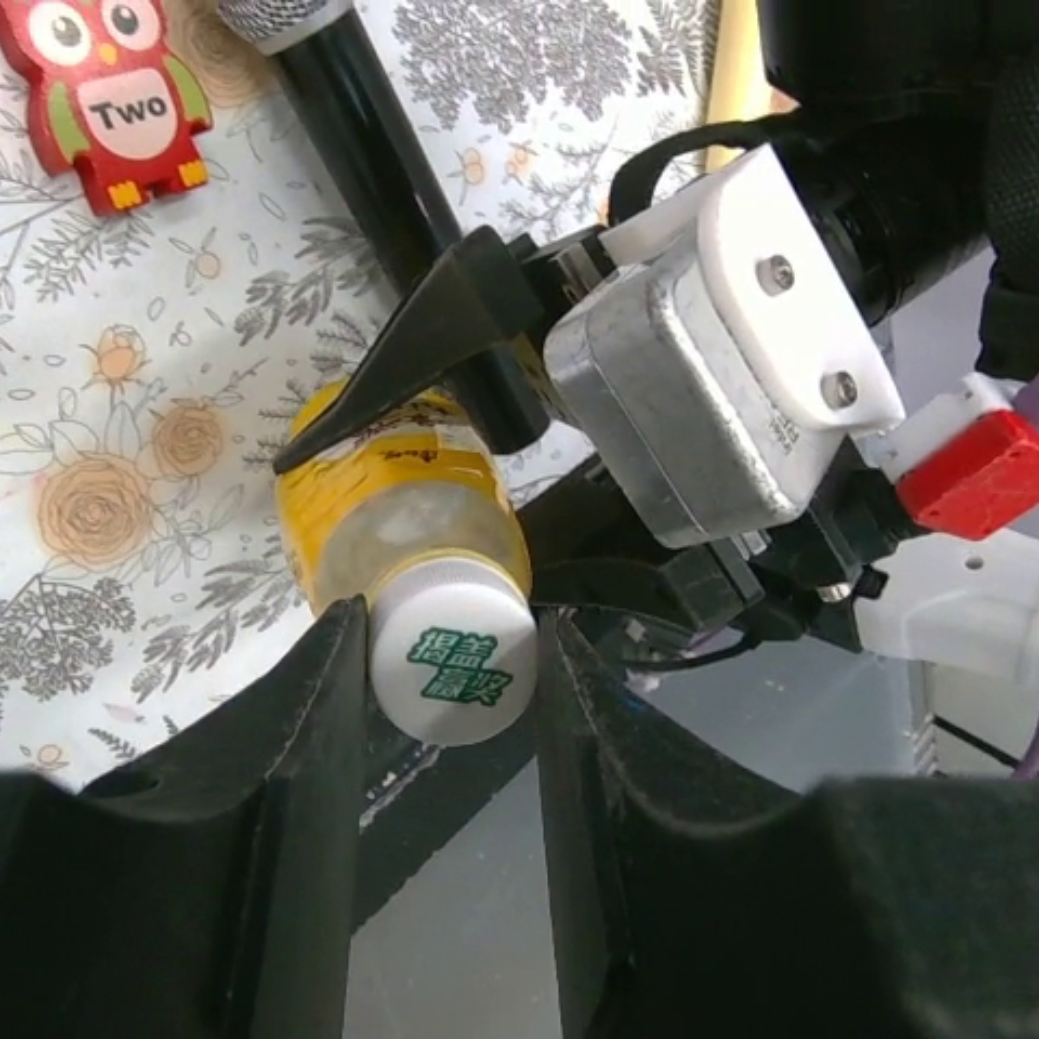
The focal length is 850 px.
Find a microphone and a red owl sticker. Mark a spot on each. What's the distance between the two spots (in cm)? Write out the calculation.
Microphone: pixel (319, 48), depth ≈ 28.1 cm
Red owl sticker: pixel (117, 109), depth ≈ 26.3 cm
Offset across the image ≈ 6.7 cm
Depth offset = 28.1 - 26.3 = 1.8 cm
Straight-line distance = √(offset across the image² + depth offset²) = √(6.7² + 1.8²) = 6.9 cm
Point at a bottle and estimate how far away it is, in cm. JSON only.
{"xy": [401, 520], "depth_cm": 17.6}
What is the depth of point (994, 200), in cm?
17.4
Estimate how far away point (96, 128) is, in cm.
26.1
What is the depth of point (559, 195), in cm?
41.2
